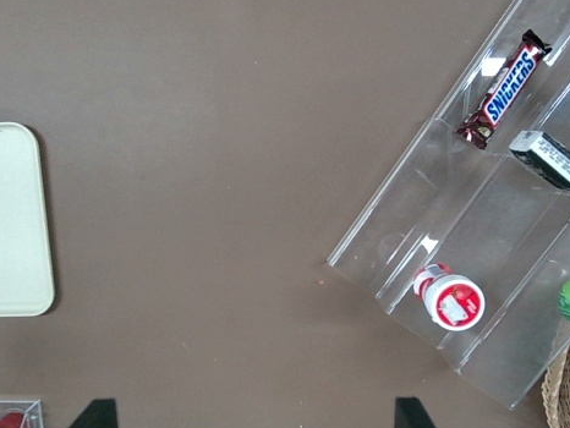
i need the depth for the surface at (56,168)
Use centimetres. About 63.2 centimetres.
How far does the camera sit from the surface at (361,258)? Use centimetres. About 62.0 centimetres.
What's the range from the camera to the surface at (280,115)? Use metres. About 0.609 metres.
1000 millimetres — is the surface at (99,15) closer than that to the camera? Yes.
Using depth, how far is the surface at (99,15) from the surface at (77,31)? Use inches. About 1.3 inches.
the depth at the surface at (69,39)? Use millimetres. About 613 millimetres.
